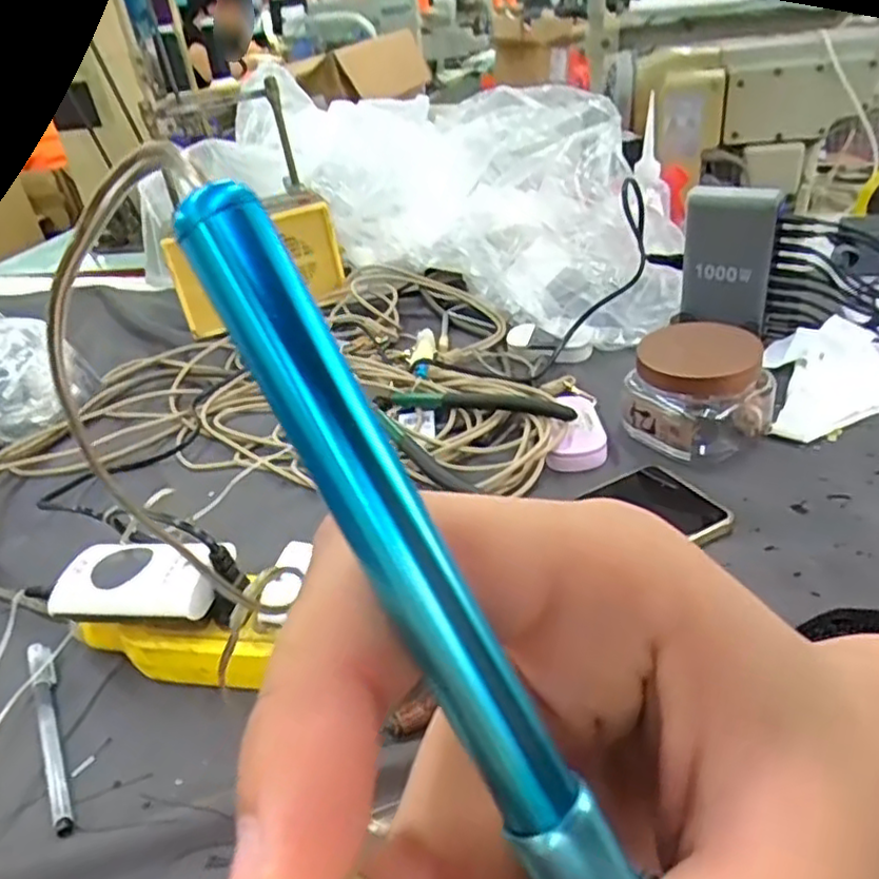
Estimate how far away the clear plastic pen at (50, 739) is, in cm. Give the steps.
Opposite edges: (38, 643), (63, 836)
Real size parallel to the image plane ~ 10.5 cm
Size in pixels = sqrt((63 - 38)**2 + (836 - 643)**2) = 195 px
Focal length ~ 710 px
Distance = focal length * real size / size in pixels = 710 * 10.5 / 195 = 38.2 cm
